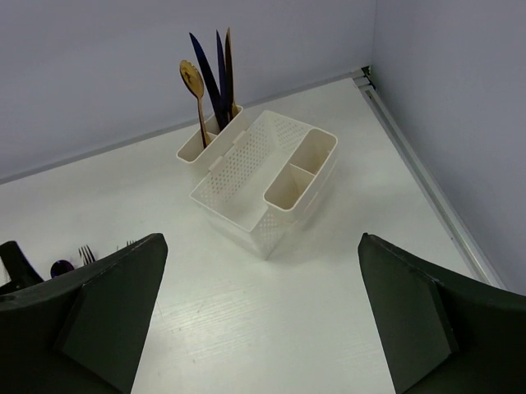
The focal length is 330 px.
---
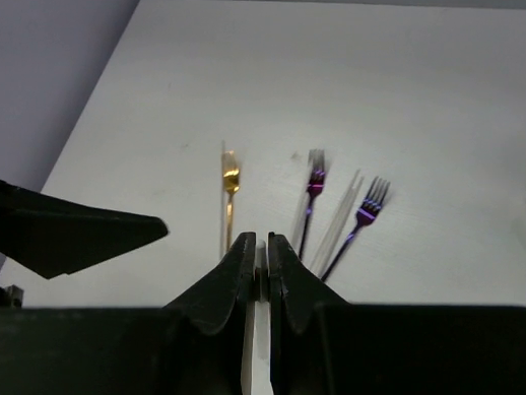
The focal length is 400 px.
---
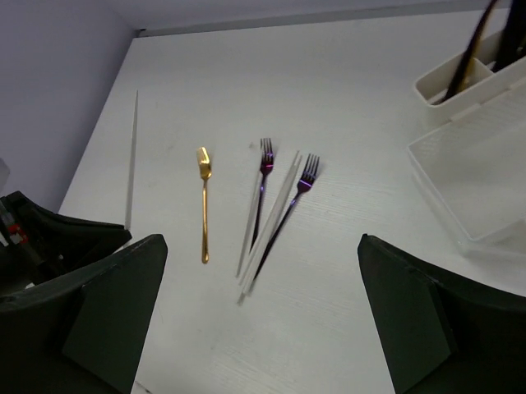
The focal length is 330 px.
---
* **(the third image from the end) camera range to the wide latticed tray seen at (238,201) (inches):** 22
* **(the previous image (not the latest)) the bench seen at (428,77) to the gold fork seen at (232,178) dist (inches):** 12
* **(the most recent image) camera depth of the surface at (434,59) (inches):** 18
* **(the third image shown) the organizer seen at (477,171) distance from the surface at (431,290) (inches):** 15
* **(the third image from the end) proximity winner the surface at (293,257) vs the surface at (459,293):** surface at (459,293)
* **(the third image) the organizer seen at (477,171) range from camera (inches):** 16
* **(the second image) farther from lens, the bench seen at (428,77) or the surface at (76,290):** surface at (76,290)
